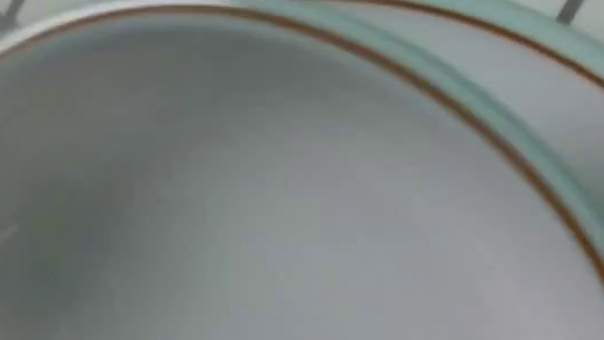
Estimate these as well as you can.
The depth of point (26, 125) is 5.9 inches.
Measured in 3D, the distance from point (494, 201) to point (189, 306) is 2.2 inches.
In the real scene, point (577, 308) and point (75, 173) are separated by 3.0 inches, point to point.
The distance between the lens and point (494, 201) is 5.1 inches.
